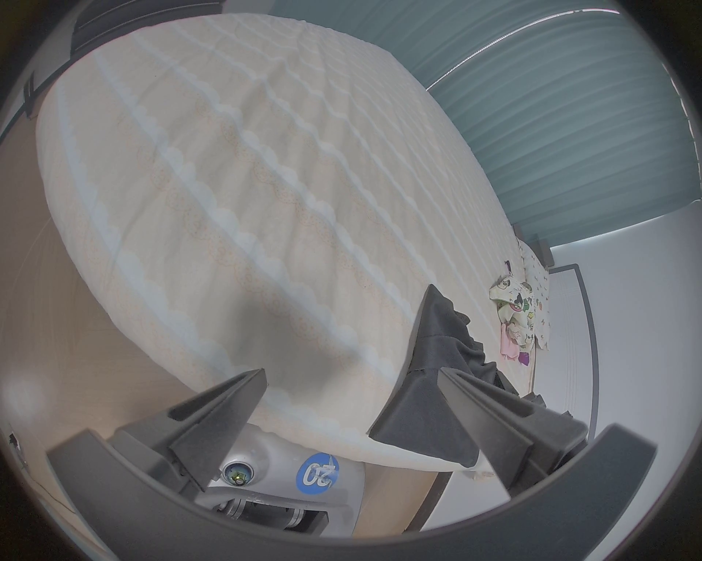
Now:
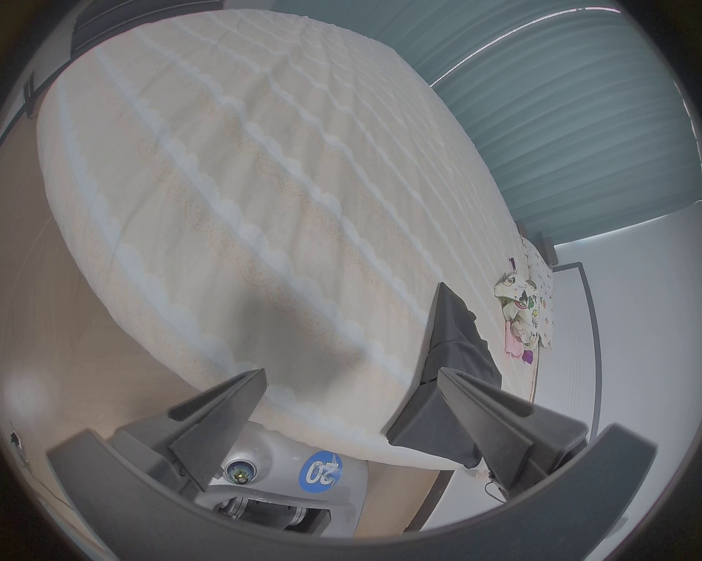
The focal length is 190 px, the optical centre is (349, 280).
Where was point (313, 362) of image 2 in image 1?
[307, 366]
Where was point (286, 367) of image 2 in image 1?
[281, 370]
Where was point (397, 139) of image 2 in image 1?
[392, 145]
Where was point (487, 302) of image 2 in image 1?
[481, 305]
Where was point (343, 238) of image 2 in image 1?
[336, 245]
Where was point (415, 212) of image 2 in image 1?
[409, 217]
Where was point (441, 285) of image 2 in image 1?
[430, 287]
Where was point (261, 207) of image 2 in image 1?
[257, 215]
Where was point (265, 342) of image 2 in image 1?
[261, 346]
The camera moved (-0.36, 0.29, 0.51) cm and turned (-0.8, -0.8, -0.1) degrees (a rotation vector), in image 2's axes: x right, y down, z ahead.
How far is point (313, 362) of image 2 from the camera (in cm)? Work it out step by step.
In image 1: (307, 366)
Lens distortion: small
Corrected for the turn = (307, 366) rotated by (0.8, 0.8, 0.1) degrees = (310, 363)
Disparity in x = 310 − 313 = -3 px, too small to triangulate
Depth ≈ 13.7 cm
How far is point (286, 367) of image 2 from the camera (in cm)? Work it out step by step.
In image 1: (281, 370)
Lens distortion: too large to triangulate
Depth ≈ 12.5 cm
